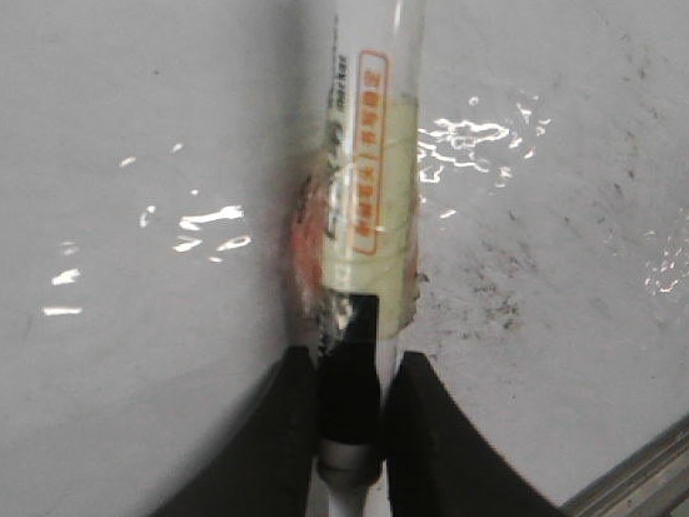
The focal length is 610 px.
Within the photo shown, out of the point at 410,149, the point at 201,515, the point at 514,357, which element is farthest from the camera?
the point at 514,357

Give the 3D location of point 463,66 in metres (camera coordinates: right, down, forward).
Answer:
(0.029, -0.047, 0.148)

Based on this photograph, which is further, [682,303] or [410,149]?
[682,303]

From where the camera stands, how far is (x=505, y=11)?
15.4 cm

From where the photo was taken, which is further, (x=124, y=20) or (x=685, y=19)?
(x=685, y=19)

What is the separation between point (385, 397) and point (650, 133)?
132mm

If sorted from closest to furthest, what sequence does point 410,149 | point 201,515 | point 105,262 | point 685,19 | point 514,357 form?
point 201,515
point 410,149
point 105,262
point 514,357
point 685,19

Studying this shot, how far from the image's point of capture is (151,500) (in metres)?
0.118

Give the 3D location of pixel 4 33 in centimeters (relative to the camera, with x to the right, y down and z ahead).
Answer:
(-5.6, -3.7, 10.2)

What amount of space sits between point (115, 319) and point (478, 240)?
0.086 meters

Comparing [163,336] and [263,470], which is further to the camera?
[163,336]

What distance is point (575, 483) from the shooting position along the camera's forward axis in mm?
173

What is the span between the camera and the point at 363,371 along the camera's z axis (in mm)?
99

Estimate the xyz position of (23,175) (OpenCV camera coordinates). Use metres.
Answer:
(-0.054, -0.014, 0.104)

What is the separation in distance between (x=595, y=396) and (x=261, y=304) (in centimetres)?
10.5

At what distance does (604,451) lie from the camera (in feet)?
0.584

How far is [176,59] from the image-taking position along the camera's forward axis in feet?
0.377

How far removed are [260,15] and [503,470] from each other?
0.094 m

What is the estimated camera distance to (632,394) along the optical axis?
0.183 metres

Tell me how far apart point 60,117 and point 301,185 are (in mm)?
46

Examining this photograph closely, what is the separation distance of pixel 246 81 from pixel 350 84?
0.136 feet

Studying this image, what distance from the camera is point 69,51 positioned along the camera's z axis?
106 millimetres

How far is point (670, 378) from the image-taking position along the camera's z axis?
0.191 metres
